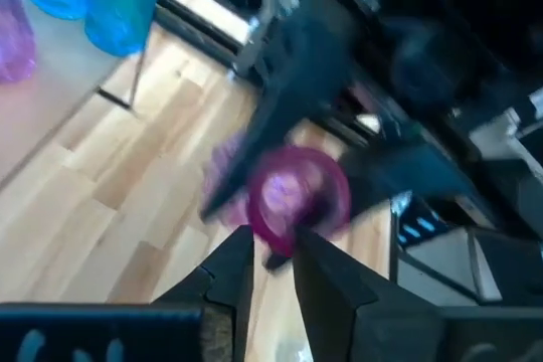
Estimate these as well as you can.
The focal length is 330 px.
If a pan meant to centre the blue vase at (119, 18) went the wrong way, which edge of the view would the blue vase drift toward, left or right?
1) right
2) left
2) left

Suppose a toy car drives from the blue vase straight to the photo's right side. Does it have to cross the middle of the photo?
1) yes
2) no
1) yes

